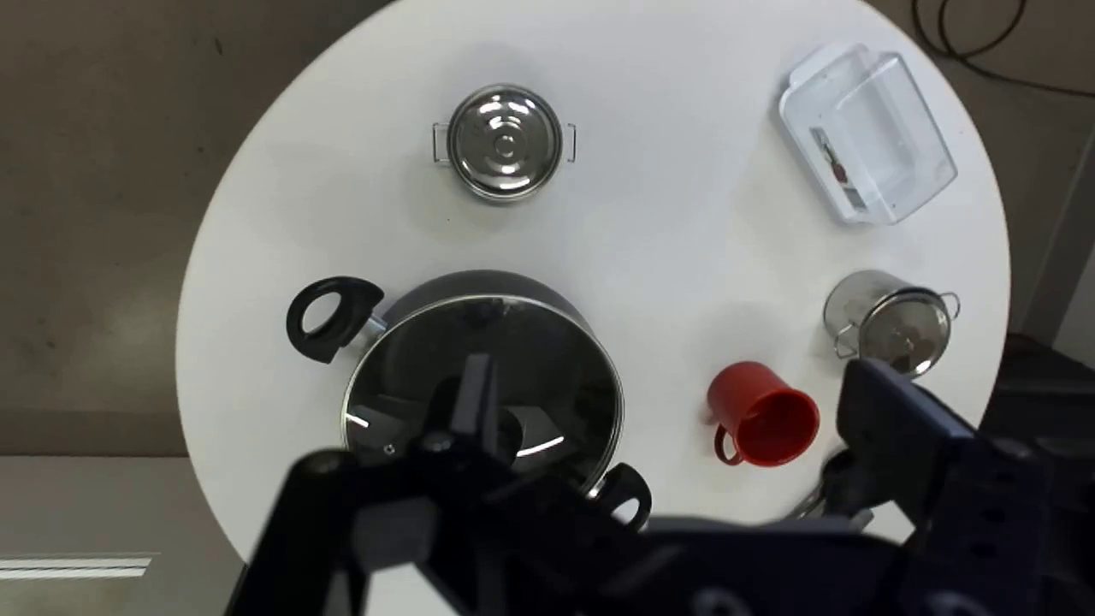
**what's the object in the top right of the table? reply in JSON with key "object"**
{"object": "clear plastic container"}

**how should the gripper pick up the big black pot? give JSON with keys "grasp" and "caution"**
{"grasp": "hold it by the black side handles, ideally both at once", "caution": "keep it level so the glass lid doesn't slide off"}

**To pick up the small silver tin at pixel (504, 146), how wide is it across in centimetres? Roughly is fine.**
10 centimeters

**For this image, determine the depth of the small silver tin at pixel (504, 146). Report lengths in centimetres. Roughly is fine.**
55 centimeters

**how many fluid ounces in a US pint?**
A US pint is 16 US fluid ounces.

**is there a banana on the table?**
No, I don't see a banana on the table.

